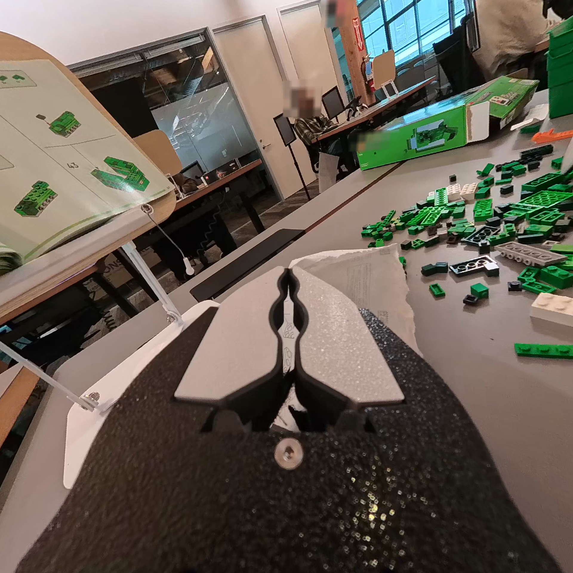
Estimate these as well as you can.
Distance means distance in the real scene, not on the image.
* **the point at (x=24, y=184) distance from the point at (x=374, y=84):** 114 inches
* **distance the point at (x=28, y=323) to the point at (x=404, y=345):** 71 inches
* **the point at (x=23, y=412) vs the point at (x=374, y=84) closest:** The point at (x=23, y=412)
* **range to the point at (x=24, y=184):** 8 inches
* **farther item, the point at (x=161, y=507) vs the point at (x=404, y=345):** The point at (x=404, y=345)
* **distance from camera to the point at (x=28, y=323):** 49 inches
